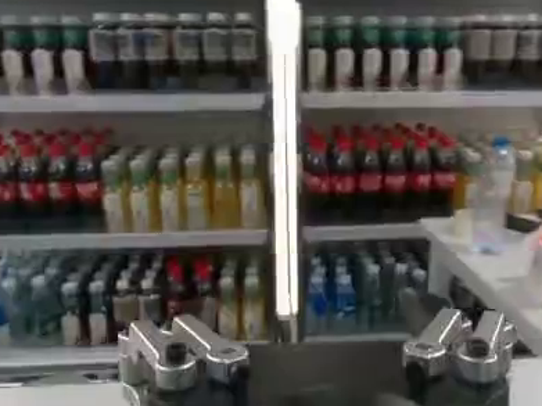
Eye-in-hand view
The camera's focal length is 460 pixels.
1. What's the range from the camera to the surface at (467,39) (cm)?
118.2
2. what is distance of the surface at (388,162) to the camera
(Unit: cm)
122.5
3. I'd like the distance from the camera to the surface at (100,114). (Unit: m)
1.515
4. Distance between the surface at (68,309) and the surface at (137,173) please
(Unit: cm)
42.8
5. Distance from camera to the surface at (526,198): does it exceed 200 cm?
no
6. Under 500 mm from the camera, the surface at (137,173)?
no
